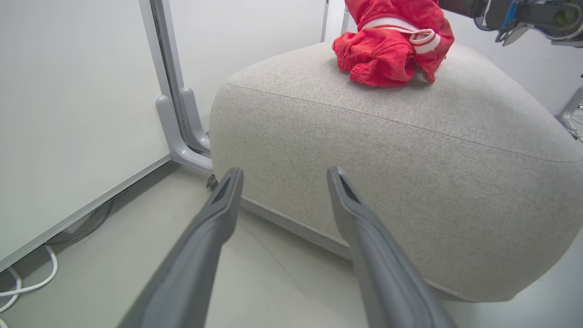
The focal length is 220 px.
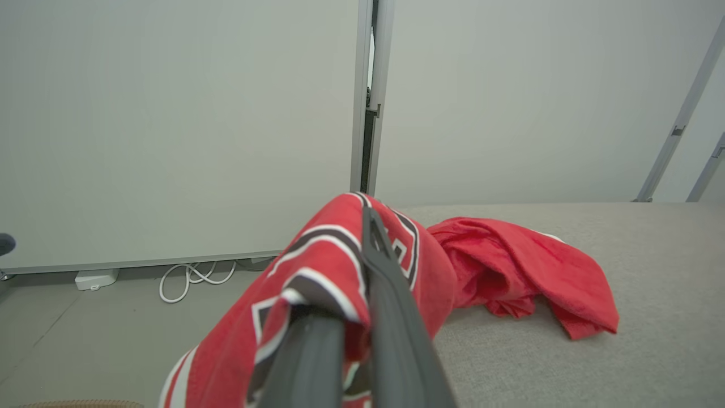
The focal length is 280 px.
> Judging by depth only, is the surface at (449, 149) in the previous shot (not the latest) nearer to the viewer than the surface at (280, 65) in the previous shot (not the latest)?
yep
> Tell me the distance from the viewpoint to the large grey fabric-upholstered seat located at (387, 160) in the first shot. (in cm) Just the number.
27.3
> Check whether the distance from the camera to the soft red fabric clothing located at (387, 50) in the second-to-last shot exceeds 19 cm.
yep
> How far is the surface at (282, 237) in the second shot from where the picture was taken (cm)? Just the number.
80.1
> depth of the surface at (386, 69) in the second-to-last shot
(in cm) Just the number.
27.7
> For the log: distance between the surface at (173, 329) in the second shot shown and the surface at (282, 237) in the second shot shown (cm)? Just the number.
34.0
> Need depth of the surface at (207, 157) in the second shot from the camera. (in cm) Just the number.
65.8
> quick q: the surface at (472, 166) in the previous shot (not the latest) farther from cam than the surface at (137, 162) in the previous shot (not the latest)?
nope
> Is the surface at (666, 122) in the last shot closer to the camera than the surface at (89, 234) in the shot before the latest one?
nope
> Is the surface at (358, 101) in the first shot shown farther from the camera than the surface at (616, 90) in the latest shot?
nope
